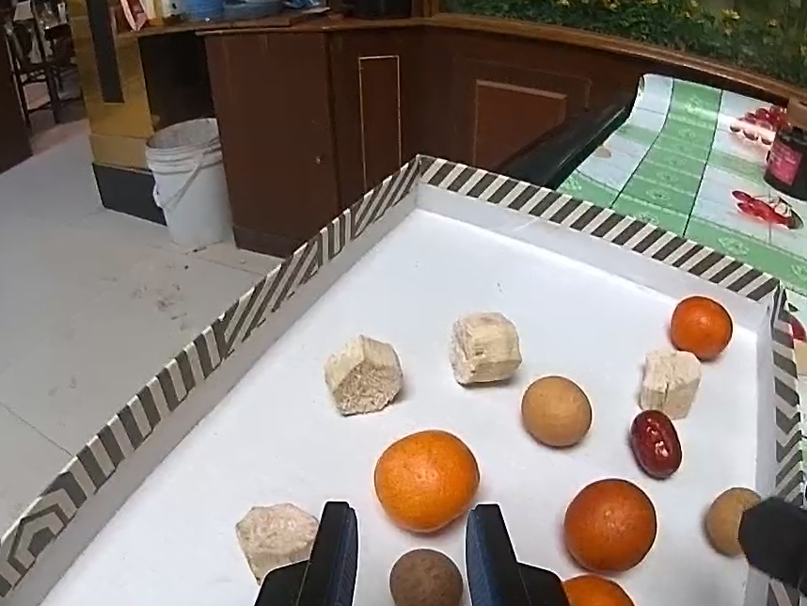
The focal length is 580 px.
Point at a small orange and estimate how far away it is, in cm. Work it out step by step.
Pixel: (427, 473)
Edge pixels: (383, 507), (471, 452)
Apparent span = √((471 − 383)² + (507 − 452)²) = 104 px
Real span ≈ 3.3 cm
Distance = focal length × real span ÷ apparent span = 580 × 3.3 ÷ 104 = 18.4 cm
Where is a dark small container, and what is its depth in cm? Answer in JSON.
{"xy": [799, 159], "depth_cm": 42.2}
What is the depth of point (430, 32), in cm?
123.1
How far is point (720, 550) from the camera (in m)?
0.187
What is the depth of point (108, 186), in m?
1.989
